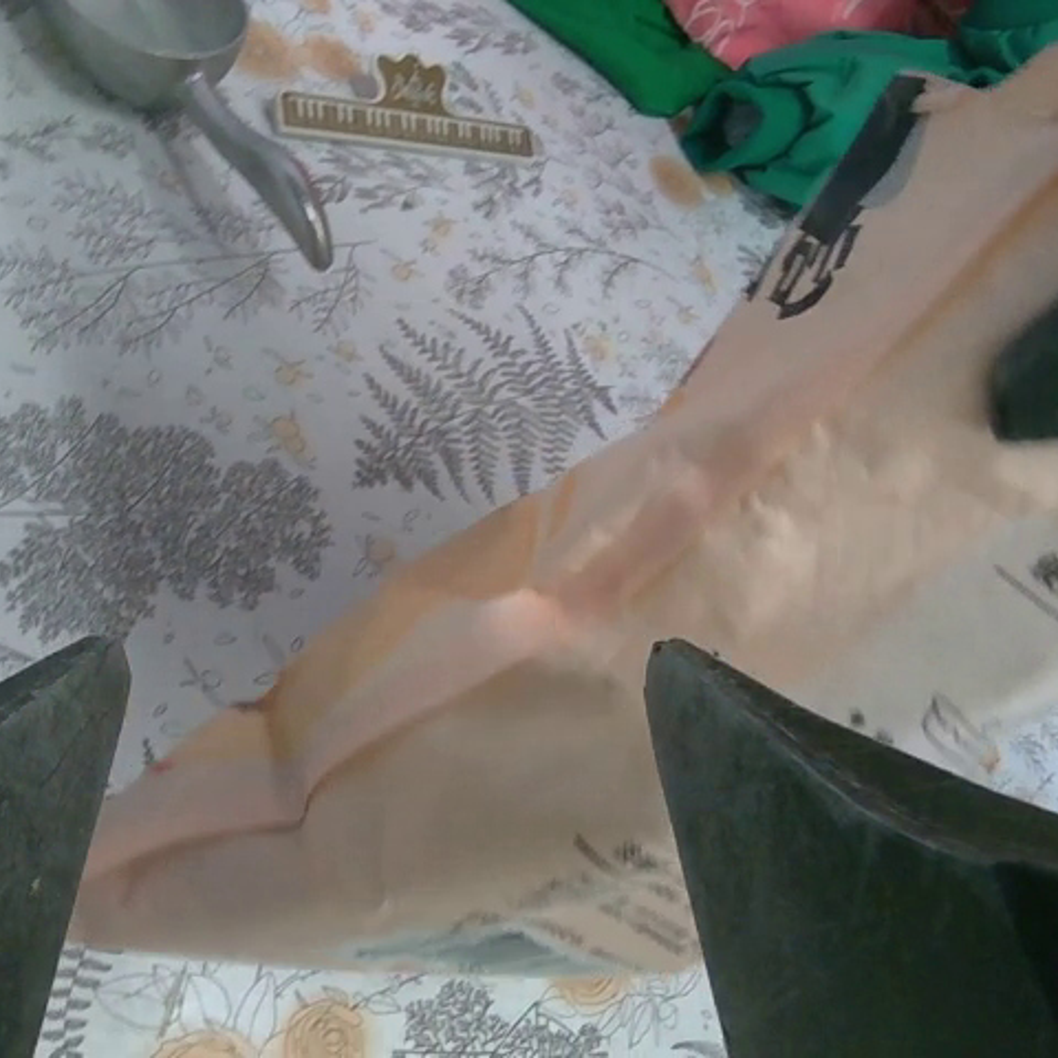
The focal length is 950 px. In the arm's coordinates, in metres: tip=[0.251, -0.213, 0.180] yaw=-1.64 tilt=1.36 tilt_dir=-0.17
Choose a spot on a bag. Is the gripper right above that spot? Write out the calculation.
Bag: at (400, 821)
Going straight down, the gripper lands at: (312, 709)
Error right in the picture ≈ 0.012 m
Error up in the picture ≈ -0.021 m
Picture right, in the arm's axes = (cos(yaw), sin(yaw)) = (cos(-1.64), sin(-1.64)) = (-0.069, -0.998)
Picture up, in the arm's axes = (-sin(yaw), cos(yaw)) = (0.998, -0.069)
Move = error right × picture right + error up × picture up = 0.012 × (-0.069, -0.998) + (-0.021) × (0.998, -0.069) = (-0.022, -0.011) m
New position = tip + move = (0.251, -0.213) + (-0.022, -0.011) = (0.229, -0.224) m
Length of the move = √((-0.022)² + (-0.011)²) = 0.025 m
Lined up (within 0.02 m)? 0.025 ≥ 0.02, so no
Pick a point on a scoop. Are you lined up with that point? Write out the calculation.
Scoop: at (133, 54)
Going straight down, the gripper lands at: (312, 709)
Error right in the picture ≈ -0.048 m
Error up in the picture ≈ 0.280 m
Picture right, in the arm's axes = (cos(yaw), sin(yaw)) = (cos(-1.64), sin(-1.64)) = (-0.069, -0.998)
Picture up, in the arm's axes = (-sin(yaw), cos(yaw)) = (0.998, -0.069)
Move = error right × picture right + error up × picture up = -0.048 × (-0.069, -0.998) + 0.280 × (0.998, -0.069) = (0.283, 0.029) m
New position = tip + move = (0.251, -0.213) + (0.283, 0.029) = (0.534, -0.184) m
Length of the move = √(0.283² + 0.029²) = 0.284 m
Lined up (within 0.02 m)? 0.284 ≥ 0.02, so no
